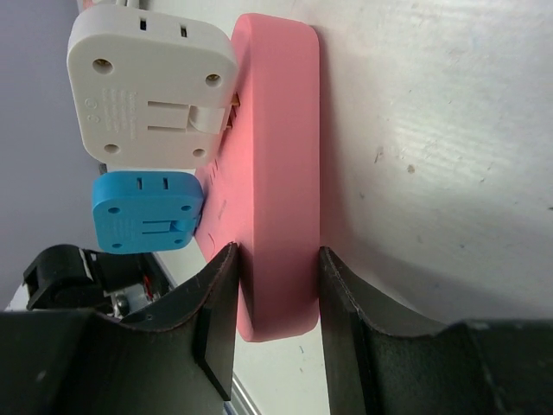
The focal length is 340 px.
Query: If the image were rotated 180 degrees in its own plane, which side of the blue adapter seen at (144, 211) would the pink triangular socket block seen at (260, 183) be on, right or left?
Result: left
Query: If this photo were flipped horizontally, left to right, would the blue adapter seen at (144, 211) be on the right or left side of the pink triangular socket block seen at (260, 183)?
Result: right
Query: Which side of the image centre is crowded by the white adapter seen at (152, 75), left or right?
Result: left
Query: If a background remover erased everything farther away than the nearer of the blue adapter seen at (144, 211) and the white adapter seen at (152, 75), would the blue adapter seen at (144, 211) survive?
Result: no
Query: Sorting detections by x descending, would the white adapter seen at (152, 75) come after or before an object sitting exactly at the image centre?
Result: after
